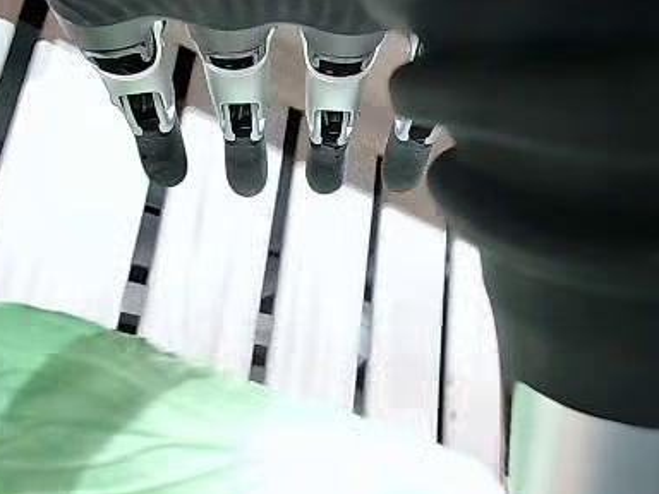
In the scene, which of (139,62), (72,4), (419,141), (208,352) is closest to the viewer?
(72,4)

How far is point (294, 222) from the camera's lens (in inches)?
13.80

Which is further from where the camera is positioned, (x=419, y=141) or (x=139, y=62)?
(x=419, y=141)

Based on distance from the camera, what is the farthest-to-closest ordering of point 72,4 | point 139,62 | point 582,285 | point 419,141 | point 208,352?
1. point 208,352
2. point 419,141
3. point 139,62
4. point 72,4
5. point 582,285

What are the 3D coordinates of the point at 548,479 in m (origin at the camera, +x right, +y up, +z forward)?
(0.032, -0.034, 0.079)

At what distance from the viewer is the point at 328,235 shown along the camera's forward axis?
36.6 centimetres

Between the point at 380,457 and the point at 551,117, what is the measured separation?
0.223m

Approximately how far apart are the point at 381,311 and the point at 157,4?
1.027 ft

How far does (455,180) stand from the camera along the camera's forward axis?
71 mm

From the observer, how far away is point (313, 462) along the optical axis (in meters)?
0.226

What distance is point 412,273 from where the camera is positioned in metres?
0.408

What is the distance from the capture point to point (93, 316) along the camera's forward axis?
0.260 meters

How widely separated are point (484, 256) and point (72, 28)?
8.2cm

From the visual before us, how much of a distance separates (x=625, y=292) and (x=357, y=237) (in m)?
0.319

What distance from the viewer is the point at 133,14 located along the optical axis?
0.090 metres

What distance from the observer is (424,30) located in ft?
0.214

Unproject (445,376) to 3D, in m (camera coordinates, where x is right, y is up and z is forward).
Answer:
(0.087, -0.099, 0.407)

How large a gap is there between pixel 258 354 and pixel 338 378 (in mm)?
63

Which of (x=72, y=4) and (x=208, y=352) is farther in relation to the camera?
(x=208, y=352)

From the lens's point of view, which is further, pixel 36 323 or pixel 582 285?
pixel 36 323

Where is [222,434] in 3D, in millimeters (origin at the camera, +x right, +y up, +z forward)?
(-43, -75, 206)

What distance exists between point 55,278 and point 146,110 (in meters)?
0.150

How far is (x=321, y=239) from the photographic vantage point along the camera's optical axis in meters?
0.361
